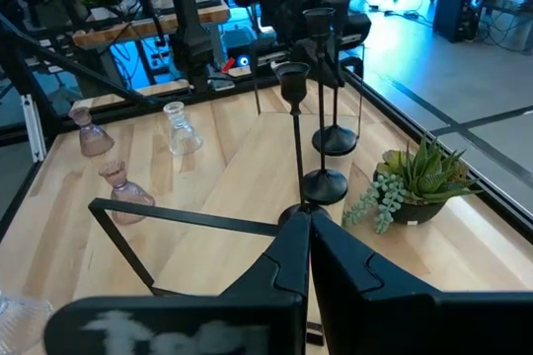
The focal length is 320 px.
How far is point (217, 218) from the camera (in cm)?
24.7
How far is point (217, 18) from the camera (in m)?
1.668
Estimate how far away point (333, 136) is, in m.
0.488
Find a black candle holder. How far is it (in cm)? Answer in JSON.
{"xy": [326, 185], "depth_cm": 44.3}
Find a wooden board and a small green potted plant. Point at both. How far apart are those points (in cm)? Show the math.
Wooden board: pixel (58, 264), depth ≈ 46.0 cm
Small green potted plant: pixel (419, 178), depth ≈ 39.4 cm
Difference in the image plane ≈ 50.9 cm
Depth difference = 46.0 - 39.4 = 6.6 cm
Straight-line distance = √(difference in the image plane² + depth difference²) = √(50.9² + 6.6²) = 51.3 cm
